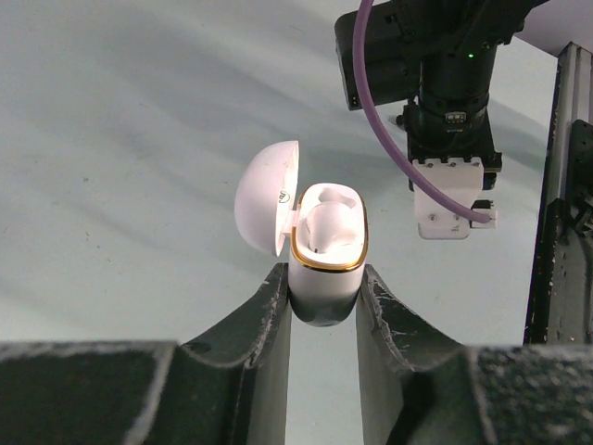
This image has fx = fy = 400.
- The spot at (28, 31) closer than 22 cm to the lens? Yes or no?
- no
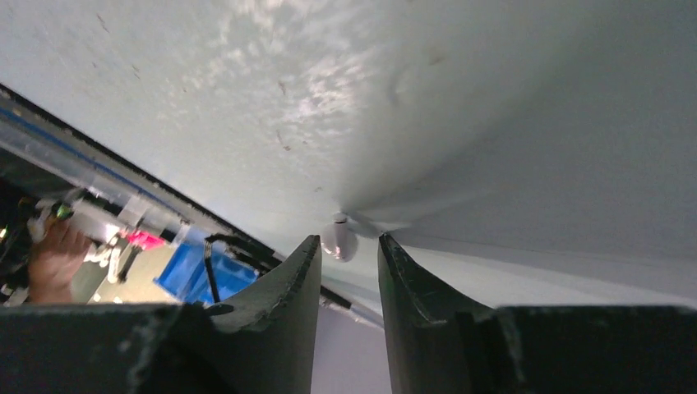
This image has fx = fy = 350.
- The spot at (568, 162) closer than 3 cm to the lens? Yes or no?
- no
